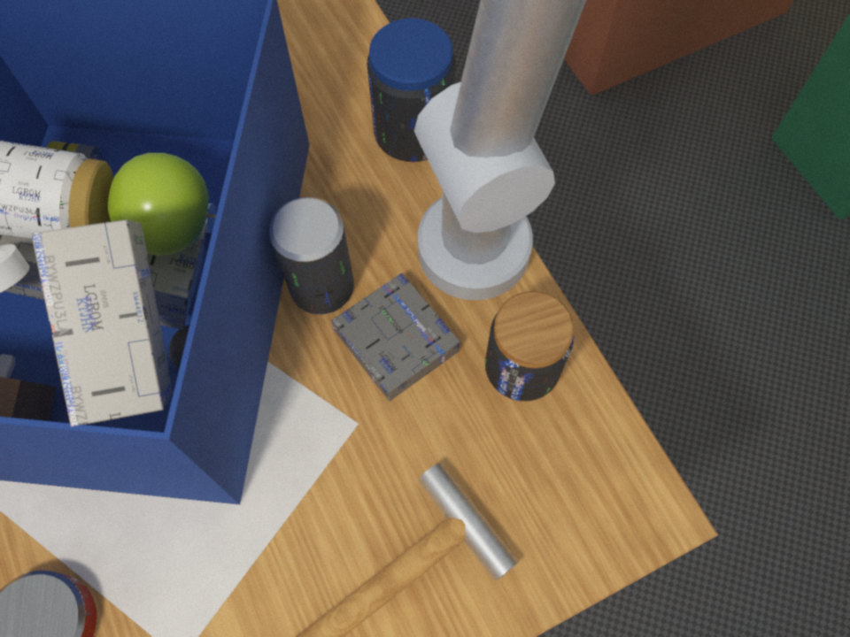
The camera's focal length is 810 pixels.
1. What's the range from the camera to the box @ [396, 336]? Write numbers in words.
seven hundred seventy-five millimetres
2. Give me the range from the camera to the hammer @ [421, 556]. Write numbers in words.
six hundred ninety-two millimetres
3. For the can @ [312, 254] and the surface at [557, 171], which is farther from the camera?
the surface at [557, 171]
4. Give me the range from the camera to the jar @ [406, 81]. Write numbers in words.
seven hundred seventy millimetres
5. What's the distance from my viewpoint to the surface at [251, 167]? Write numbers in words.
six hundred seventy-two millimetres
6. Which is nearer to the camera, would you say: the surface at [248, 342] or the surface at [6, 136]?
the surface at [248, 342]
7. Of the surface at [85, 94] and the surface at [379, 604], which has the smaller depth?
the surface at [379, 604]
